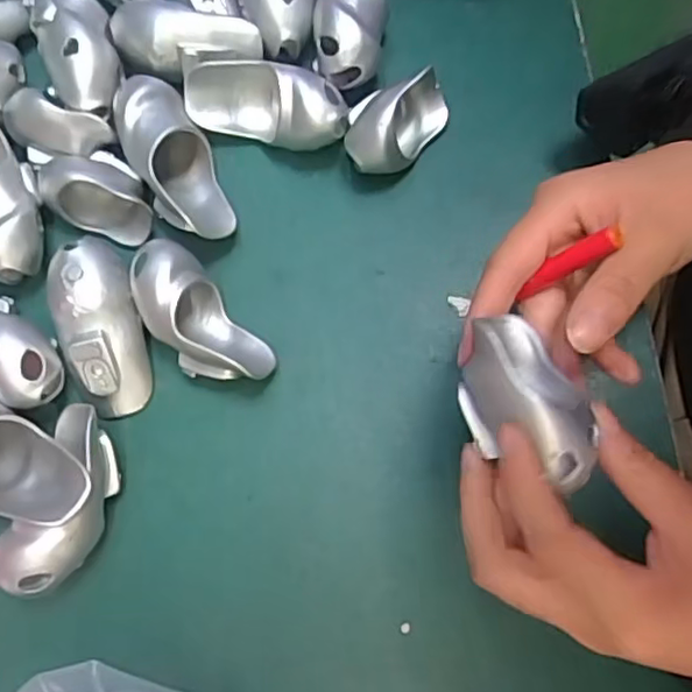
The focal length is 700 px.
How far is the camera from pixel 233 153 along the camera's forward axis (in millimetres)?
362

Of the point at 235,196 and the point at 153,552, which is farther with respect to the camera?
the point at 235,196

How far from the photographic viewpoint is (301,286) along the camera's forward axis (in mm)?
340

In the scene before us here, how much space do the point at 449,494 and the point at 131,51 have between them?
271 millimetres

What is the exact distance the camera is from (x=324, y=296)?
1.112 feet

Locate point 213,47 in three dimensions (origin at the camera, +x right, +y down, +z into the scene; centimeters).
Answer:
(-6.5, -14.8, 34.7)

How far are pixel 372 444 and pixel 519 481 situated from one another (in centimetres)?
11.4

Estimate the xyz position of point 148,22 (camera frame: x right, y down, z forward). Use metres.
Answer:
(-0.099, -0.162, 0.353)

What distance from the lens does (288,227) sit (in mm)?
350

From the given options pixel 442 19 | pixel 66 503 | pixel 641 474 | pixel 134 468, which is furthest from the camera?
pixel 442 19

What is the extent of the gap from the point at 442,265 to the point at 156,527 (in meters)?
0.18

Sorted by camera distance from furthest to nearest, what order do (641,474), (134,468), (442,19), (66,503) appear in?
1. (442,19)
2. (134,468)
3. (66,503)
4. (641,474)

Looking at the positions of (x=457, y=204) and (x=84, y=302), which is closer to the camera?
(x=84, y=302)

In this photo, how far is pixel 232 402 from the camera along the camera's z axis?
33.0 centimetres

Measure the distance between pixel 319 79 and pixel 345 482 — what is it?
192 millimetres

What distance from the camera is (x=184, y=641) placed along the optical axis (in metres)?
0.30

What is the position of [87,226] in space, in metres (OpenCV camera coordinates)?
(-0.130, -0.060, 0.353)

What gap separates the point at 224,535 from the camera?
315 millimetres

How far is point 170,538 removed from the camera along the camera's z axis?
0.32 m

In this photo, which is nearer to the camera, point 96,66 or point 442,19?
point 96,66

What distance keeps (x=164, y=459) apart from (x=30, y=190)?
5.83 inches

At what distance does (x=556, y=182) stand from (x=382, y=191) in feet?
0.36

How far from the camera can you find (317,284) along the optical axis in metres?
0.34
